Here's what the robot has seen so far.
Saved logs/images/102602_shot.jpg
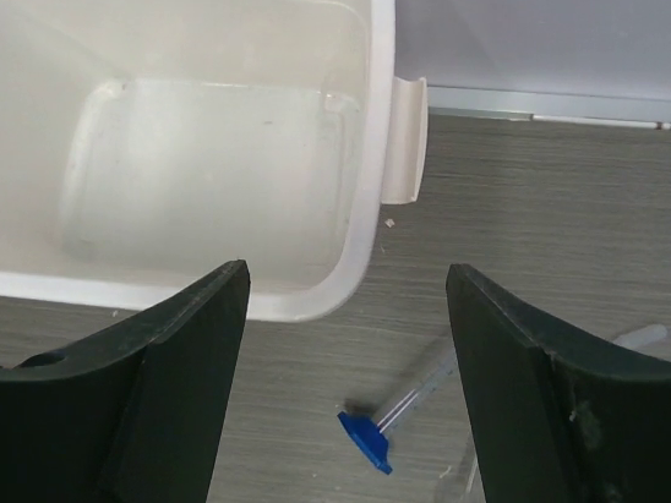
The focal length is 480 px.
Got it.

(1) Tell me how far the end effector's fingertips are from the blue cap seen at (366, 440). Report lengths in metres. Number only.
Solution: 0.278
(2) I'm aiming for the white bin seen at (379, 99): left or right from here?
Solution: right
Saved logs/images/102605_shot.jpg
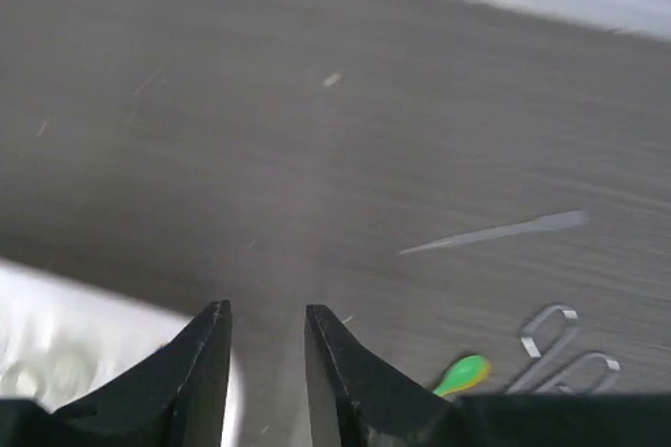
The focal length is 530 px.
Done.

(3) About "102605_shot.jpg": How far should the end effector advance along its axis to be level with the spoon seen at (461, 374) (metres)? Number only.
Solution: 0.115
